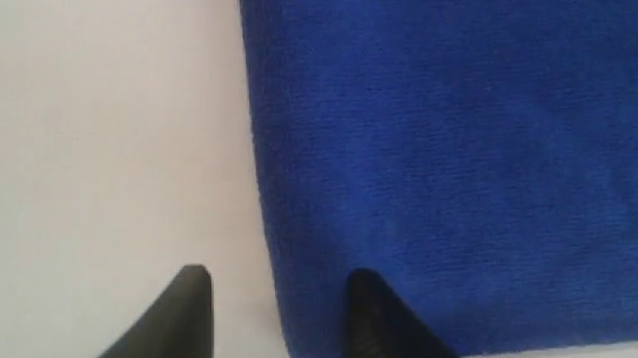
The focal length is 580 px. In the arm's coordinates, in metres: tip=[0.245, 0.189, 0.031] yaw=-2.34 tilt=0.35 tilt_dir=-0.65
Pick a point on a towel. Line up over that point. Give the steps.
Towel: at (454, 114)
Where the gripper would land: (275, 296)
Gap right in the picture ≈ 0.041 m
Gap up in the picture ≈ 0.042 m
Picture right, in the arm's axes = (cos(yaw), sin(yaw)) = (cos(-2.34), sin(-2.34)) = (-0.696, -0.718)
Picture up, in the arm's axes = (-sin(yaw), cos(yaw)) = (0.718, -0.696)
Move = gap right × picture right + gap up × picture up = 0.041 × (-0.696, -0.718) + 0.042 × (0.718, -0.696) = (0.002, -0.059) m
Goal = tip + move = (0.245, 0.189) + (0.002, -0.059) = (0.247, 0.130) m
Length of the move = √(0.002² + (-0.059)²) = 0.059 m
Lined up already (within 0.02 m)? 0.059 ≥ 0.02, so no
